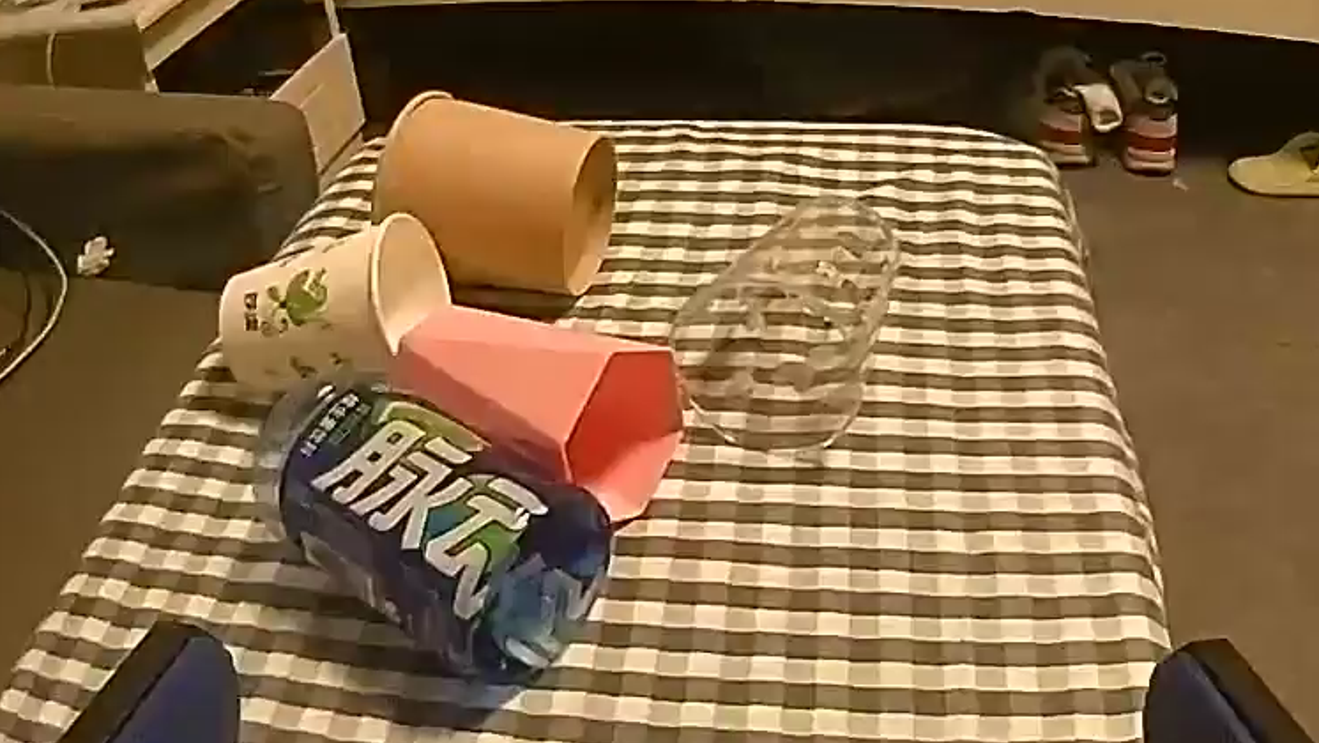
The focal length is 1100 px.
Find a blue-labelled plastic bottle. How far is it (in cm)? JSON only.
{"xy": [442, 531], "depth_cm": 30.1}
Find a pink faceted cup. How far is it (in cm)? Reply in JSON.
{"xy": [563, 402], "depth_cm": 34.7}
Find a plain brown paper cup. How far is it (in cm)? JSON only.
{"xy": [504, 191], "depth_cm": 44.8}
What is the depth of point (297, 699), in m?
0.324
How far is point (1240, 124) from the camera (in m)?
1.571
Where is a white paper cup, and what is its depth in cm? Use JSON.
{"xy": [327, 310], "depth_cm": 39.8}
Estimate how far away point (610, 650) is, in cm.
33.8
